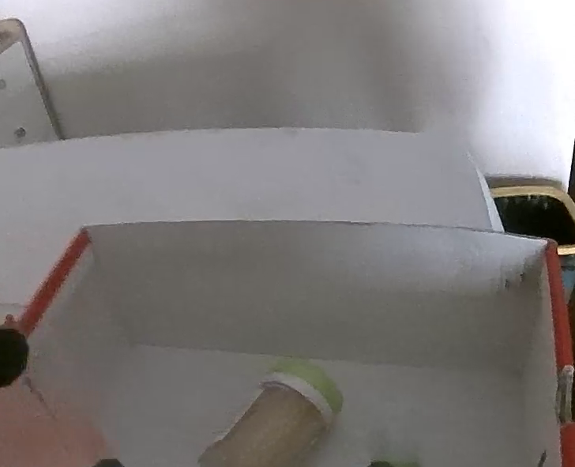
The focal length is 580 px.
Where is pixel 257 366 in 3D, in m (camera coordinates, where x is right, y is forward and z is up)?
(-0.018, 0.343, -0.080)

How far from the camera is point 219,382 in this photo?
1.108 ft

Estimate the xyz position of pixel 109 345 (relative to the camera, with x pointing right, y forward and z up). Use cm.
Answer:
(-11.2, 34.7, -6.9)

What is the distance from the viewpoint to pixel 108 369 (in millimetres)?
345

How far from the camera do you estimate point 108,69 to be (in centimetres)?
123.1

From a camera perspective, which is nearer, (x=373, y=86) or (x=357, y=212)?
(x=357, y=212)

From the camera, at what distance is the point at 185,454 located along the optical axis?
300 millimetres

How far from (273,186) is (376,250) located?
0.24 meters

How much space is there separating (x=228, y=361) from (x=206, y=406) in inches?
1.37

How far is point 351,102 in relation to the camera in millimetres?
1210

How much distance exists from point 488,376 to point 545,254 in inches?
3.35

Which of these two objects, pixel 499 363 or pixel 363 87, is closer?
pixel 499 363

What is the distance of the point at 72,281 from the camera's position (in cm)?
31.1

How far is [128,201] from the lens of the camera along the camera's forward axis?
54.7cm

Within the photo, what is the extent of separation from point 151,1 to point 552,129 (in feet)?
2.82

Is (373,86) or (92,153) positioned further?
(373,86)

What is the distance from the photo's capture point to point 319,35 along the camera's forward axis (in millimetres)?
1134

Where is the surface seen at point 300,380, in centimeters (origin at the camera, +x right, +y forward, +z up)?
(0.7, 28.7, -7.4)

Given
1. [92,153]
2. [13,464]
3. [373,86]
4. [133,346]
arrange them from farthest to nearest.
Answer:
1. [373,86]
2. [92,153]
3. [133,346]
4. [13,464]

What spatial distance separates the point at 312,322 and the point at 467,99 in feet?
3.06

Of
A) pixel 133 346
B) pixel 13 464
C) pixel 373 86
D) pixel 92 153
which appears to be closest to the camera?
pixel 13 464

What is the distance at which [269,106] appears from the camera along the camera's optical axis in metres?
1.25

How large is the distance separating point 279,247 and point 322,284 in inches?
1.21
